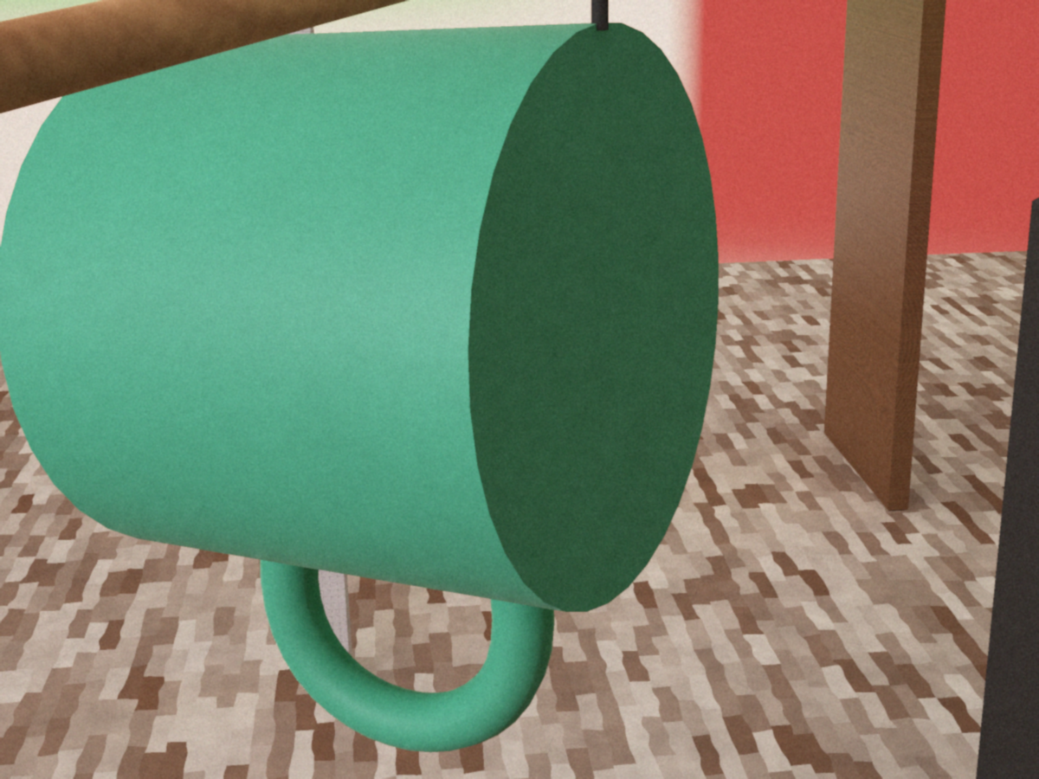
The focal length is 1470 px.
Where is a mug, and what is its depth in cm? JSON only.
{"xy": [377, 328], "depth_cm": 18.0}
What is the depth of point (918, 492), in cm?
265.0
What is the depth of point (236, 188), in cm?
19.3
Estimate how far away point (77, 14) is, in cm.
11.1
